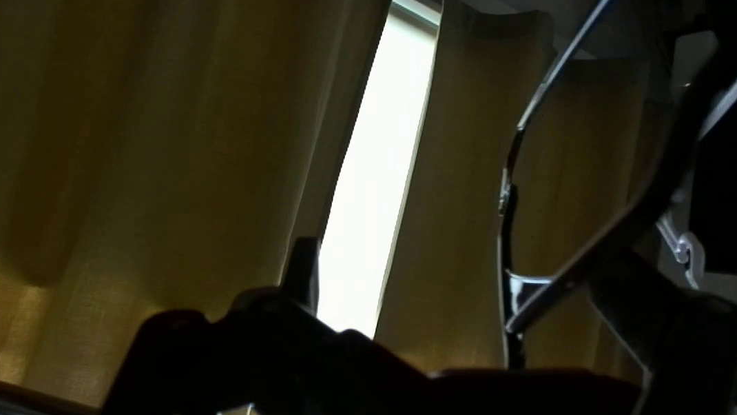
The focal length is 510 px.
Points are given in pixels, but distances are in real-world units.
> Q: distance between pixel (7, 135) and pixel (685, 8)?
~6.4 ft.
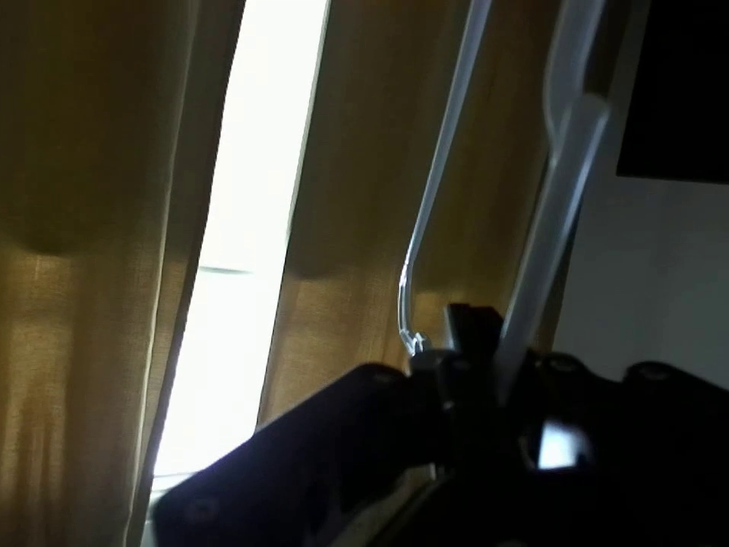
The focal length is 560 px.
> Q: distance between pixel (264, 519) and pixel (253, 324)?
~3.8 ft.
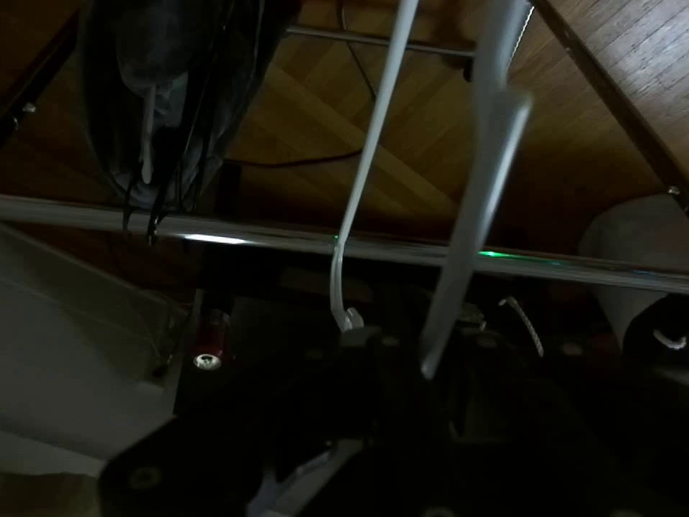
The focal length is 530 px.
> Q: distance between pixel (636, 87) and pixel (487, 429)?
~4.6 ft.
